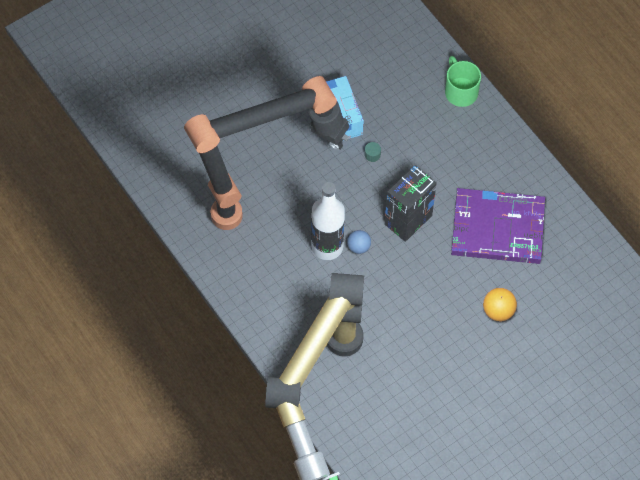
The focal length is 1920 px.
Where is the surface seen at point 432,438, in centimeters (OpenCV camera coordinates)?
(25.7, 45.3, 439.1)

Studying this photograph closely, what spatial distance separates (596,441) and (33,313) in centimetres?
167.0

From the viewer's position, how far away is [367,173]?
4688 millimetres

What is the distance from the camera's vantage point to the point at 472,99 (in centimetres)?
475.4

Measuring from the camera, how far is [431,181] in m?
4.481

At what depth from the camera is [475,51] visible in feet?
18.427

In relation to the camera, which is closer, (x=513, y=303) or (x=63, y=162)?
(x=513, y=303)

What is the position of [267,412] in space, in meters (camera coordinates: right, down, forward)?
(-0.140, 0.459, 5.124)

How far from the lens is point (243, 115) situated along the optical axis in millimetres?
4249

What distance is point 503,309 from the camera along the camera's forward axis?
14.637 feet

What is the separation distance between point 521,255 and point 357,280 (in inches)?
20.05

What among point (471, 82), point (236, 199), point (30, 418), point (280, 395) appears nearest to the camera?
point (280, 395)

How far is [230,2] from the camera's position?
4900mm

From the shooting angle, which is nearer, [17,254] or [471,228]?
[471,228]

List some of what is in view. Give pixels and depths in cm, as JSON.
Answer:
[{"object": "mug", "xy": [462, 82], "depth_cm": 479.7}, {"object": "ball", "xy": [359, 241], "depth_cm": 454.7}]

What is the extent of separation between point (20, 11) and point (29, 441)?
4.408 ft

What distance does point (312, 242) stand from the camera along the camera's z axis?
4557 millimetres

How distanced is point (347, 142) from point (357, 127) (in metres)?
0.054
